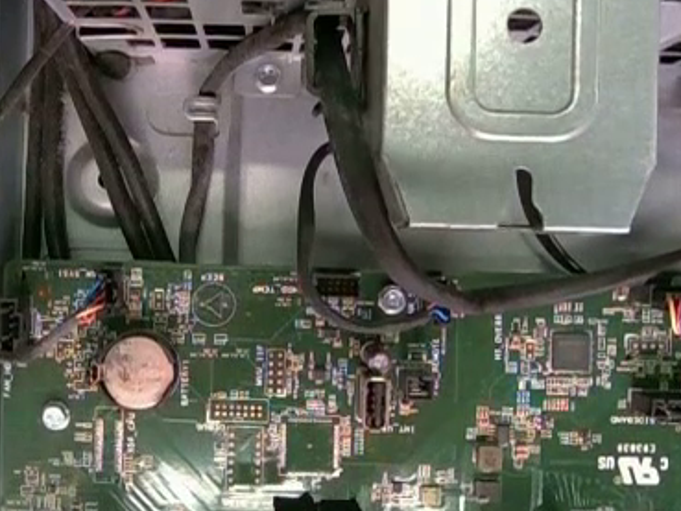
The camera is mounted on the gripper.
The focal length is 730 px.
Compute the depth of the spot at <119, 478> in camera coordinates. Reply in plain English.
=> From the lens, the spot at <119, 478> is about 20 centimeters away.
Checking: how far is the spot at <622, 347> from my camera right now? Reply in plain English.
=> From the viewpoint of this photo, the spot at <622, 347> is 22 centimeters away.
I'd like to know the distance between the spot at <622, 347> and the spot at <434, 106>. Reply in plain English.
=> The 3D distance between the spot at <622, 347> and the spot at <434, 106> comes to 12 centimeters.
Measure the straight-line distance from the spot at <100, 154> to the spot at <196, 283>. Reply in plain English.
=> A straight line from the spot at <100, 154> to the spot at <196, 283> would be 5 centimeters long.
